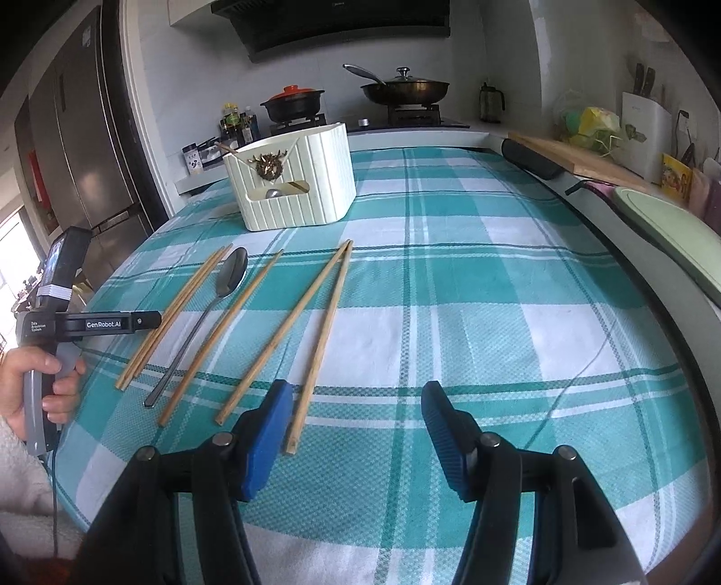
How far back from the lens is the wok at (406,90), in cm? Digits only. 67.5
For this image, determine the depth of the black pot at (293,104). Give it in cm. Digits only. 77.5
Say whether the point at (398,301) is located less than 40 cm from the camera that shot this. yes
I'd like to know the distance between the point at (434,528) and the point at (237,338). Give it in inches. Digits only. 8.1
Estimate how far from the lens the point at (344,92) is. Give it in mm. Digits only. 975
